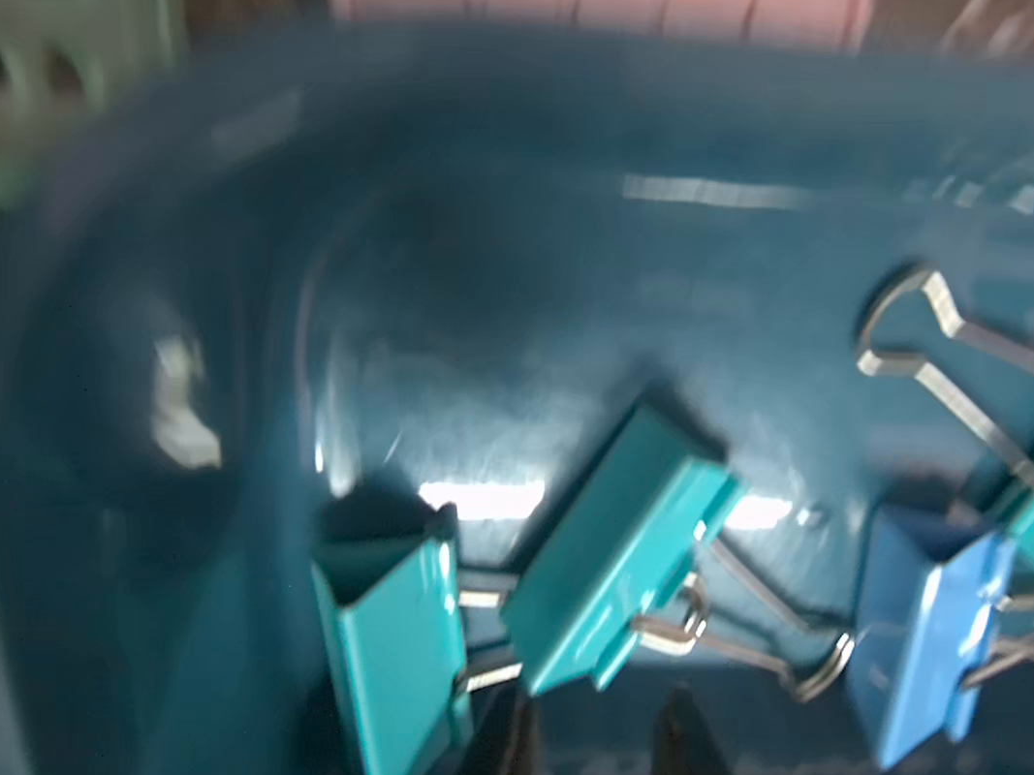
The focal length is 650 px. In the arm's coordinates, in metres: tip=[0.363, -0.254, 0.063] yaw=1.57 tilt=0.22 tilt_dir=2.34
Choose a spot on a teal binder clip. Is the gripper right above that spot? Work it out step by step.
Teal binder clip: at (611, 565)
Where the gripper would land: (564, 561)
Error right in the picture ≈ 0.009 m
Error up in the picture ≈ 0.002 m
Picture right, in the arm's axes = (cos(yaw), sin(yaw)) = (cos(1.57), sin(1.57)) = (0.001, 1.000)
Picture up, in the arm's axes = (-sin(yaw), cos(yaw)) = (-1.000, 0.001)
Move = error right × picture right + error up × picture up = 0.009 × (0.001, 1.000) + 0.002 × (-1.000, 0.001) = (-0.002, 0.009) m
Goal = tip + move = (0.363, -0.254) + (-0.002, 0.009) = (0.361, -0.245) m
Distance to move = √((-0.002)² + 0.009²) = 0.009 m
Lined up (within 0.02 m)? 0.009 < 0.02, so yes
